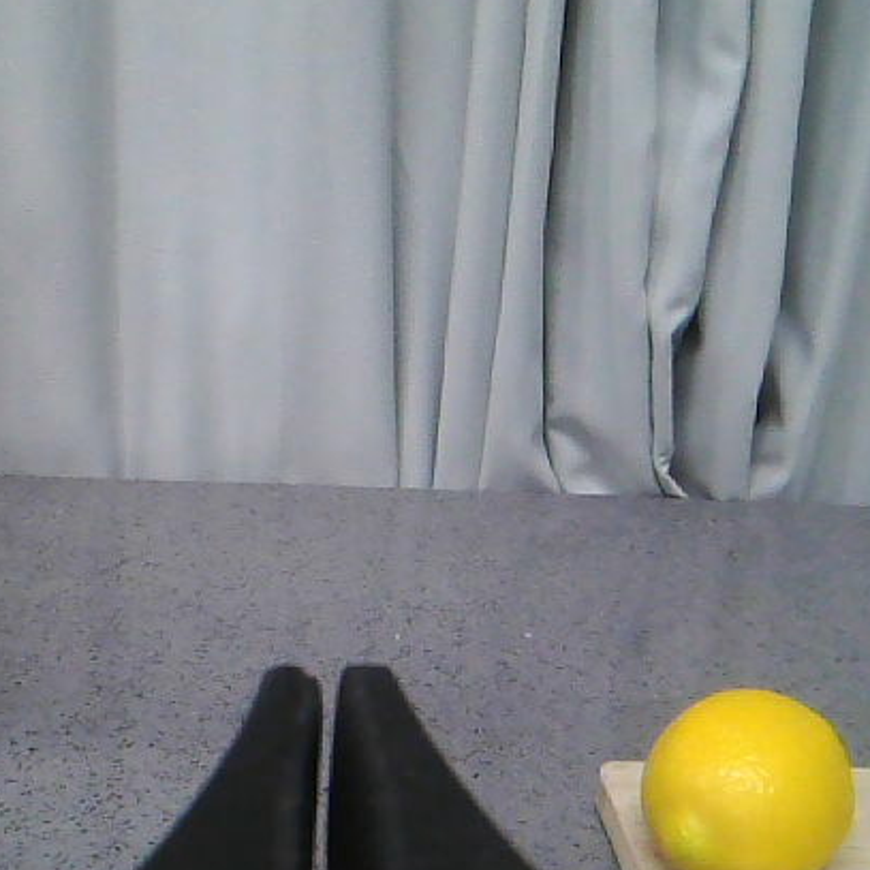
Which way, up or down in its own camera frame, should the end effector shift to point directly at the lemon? Down.
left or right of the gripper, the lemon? Right.
